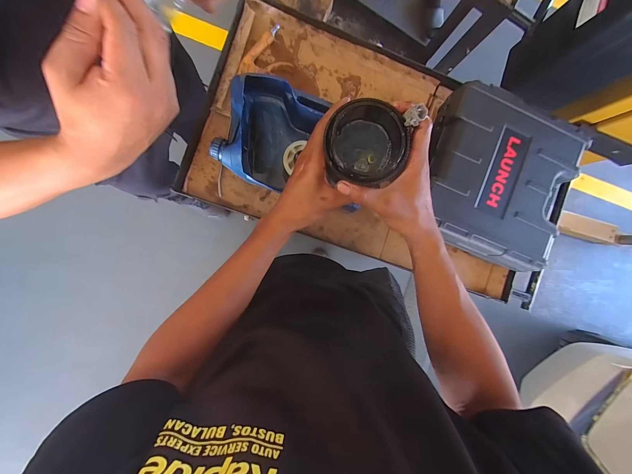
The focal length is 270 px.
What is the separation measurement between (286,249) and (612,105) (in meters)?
1.266

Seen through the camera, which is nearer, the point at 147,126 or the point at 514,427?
the point at 147,126

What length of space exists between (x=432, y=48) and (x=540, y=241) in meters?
1.267

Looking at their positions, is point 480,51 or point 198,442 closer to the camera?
point 198,442

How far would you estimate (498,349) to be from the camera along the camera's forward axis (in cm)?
35.3

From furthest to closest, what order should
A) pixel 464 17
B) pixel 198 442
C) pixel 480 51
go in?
pixel 480 51, pixel 464 17, pixel 198 442

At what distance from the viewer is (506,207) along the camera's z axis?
1.808 feet

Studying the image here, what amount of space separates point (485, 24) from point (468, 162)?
0.459 meters

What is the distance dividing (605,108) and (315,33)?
2.721ft

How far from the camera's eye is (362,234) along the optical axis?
653 mm

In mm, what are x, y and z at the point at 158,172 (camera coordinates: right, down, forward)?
(-418, -170, 729)

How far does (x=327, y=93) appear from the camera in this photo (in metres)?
0.642

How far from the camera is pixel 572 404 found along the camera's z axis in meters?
1.200

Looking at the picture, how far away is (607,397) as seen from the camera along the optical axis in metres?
0.982

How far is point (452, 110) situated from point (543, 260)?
0.358 meters

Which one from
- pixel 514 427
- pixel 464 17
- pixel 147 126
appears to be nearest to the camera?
pixel 147 126

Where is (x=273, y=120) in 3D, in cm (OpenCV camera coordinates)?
(-10.8, -29.4, 69.0)

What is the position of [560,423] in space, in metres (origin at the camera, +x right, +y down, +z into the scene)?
(0.259, 0.197, 0.290)

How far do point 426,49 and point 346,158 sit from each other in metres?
1.456

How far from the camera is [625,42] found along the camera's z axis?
582 millimetres

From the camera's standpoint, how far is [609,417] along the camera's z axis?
95.6cm

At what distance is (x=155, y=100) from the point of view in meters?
0.233

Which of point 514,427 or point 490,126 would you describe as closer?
point 514,427
